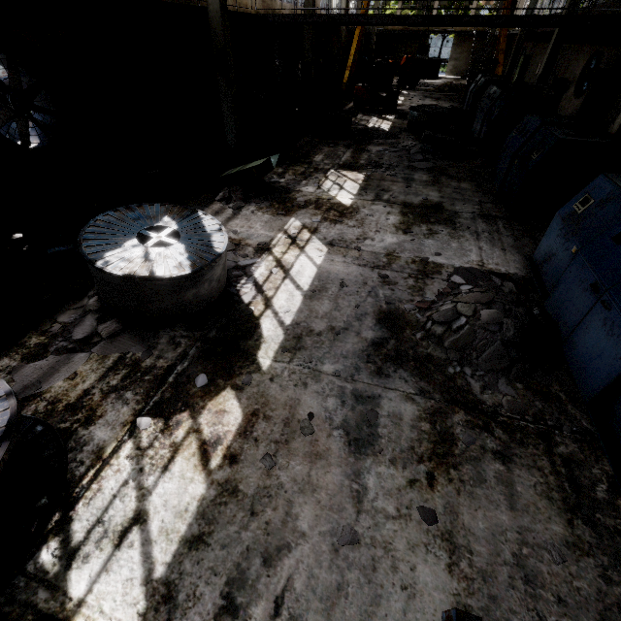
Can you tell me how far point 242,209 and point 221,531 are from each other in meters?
7.11

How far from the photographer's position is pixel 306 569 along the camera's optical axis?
265 centimetres

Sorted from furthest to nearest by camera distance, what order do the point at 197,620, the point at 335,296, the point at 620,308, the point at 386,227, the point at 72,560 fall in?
1. the point at 386,227
2. the point at 335,296
3. the point at 620,308
4. the point at 72,560
5. the point at 197,620

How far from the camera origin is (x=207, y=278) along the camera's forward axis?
4.73 meters

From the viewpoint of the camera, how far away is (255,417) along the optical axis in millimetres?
3695

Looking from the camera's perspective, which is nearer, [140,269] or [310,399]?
[310,399]

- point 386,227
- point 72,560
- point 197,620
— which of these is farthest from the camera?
point 386,227

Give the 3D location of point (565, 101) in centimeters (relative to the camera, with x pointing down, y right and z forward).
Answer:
(-1282, 1561, 1903)

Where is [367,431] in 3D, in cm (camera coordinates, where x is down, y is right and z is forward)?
(140, 66, 359)

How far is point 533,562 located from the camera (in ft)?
8.89

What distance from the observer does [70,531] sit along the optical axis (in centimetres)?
283

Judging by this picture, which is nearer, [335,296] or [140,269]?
[140,269]

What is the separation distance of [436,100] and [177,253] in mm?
25978

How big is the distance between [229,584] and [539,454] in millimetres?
3375

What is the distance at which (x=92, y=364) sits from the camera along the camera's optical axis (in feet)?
14.0

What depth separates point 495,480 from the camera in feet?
10.5

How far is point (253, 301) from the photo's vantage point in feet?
17.4

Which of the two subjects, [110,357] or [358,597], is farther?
[110,357]

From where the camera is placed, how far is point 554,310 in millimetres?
5000

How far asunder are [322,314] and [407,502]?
282 cm

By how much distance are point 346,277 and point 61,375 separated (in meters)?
4.59

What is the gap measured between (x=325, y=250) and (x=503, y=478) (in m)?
4.83

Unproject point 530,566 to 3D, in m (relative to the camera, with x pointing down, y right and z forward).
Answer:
(2.21, 1.90, 2.69)
